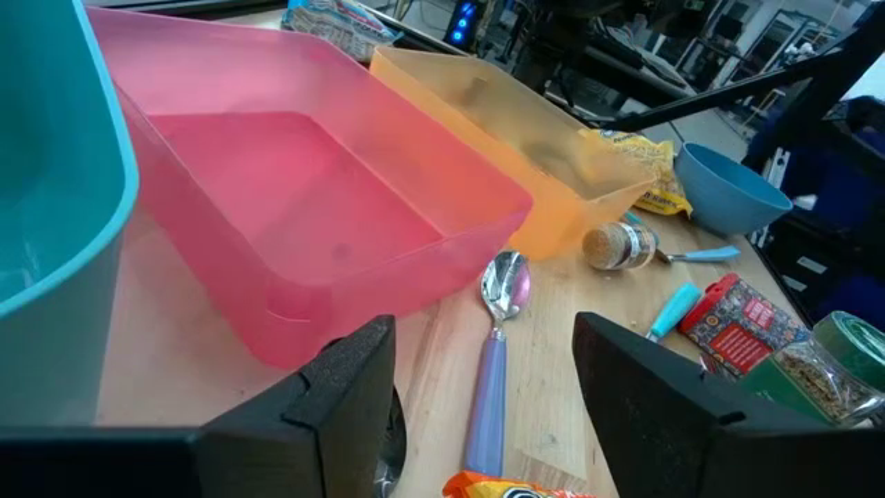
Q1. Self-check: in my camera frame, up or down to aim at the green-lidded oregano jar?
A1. down

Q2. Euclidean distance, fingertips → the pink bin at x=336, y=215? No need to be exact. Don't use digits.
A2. two hundred nineteen millimetres

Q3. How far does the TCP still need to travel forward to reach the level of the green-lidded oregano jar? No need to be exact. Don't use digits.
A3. ninety-six millimetres

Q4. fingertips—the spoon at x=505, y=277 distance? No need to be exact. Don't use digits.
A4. two hundred millimetres

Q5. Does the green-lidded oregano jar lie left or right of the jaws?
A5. right

